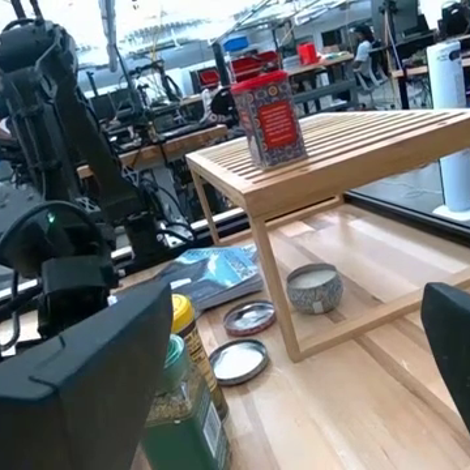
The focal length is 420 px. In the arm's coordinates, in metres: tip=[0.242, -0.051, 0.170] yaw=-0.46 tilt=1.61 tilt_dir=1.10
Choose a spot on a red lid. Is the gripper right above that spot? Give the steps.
Red lid: at (278, 76)
Where the gripper would land: below the image
Offset right in the image ≈ 0.022 m
Offset up in the image ≈ 0.301 m
Image right, in the arm's axes = (cos(yaw), sin(yaw)) = (cos(-0.46), sin(-0.46)) = (0.896, -0.444)
Image up, in the arm's axes = (-sin(yaw), cos(yaw)) = (0.444, 0.896)
Move = offset right × image right + offset up × image up = 0.022 × (0.896, -0.444) + 0.301 × (0.444, 0.896) = (0.153, 0.260) m
Goal = tip + move = (0.242, -0.051) + (0.153, 0.260) = (0.395, 0.209) m
Length of the move = √(0.153² + 0.260²) = 0.302 m
Lined up (within 0.02 m)? 0.302 ≥ 0.02, so no
